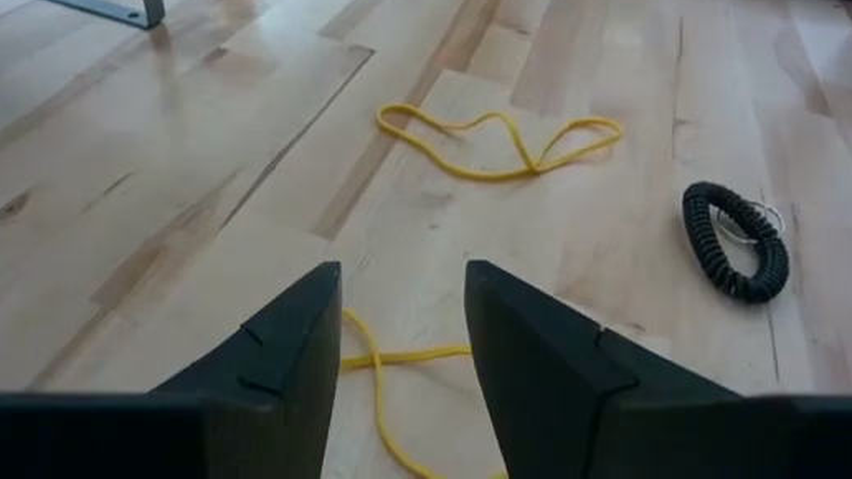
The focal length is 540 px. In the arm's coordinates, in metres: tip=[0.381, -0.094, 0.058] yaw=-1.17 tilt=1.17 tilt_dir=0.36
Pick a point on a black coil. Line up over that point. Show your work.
Black coil: at (757, 289)
Going straight down, the gripper lands at: (372, 436)
Gap right in the picture ~ 0.149 m
Gap up in the picture ~ 0.055 m
Picture right, in the arm's axes = (cos(yaw), sin(yaw)) = (cos(-1.17), sin(-1.17)) = (0.390, -0.921)
Picture up, in the arm's axes = (-sin(yaw), cos(yaw)) = (0.921, 0.390)
Move = gap right * picture right + gap up * picture up = 0.149 * (0.390, -0.921) + 0.055 * (0.921, 0.390) = (0.109, -0.116) m
Goal = tip + move = (0.381, -0.094) + (0.109, -0.116) = (0.490, -0.210) m
Distance to move = sqrt(0.109**2 + (-0.116)**2) = 0.159 m
Lined up before moving (within 0.02 m)? 0.159 >= 0.02, so no
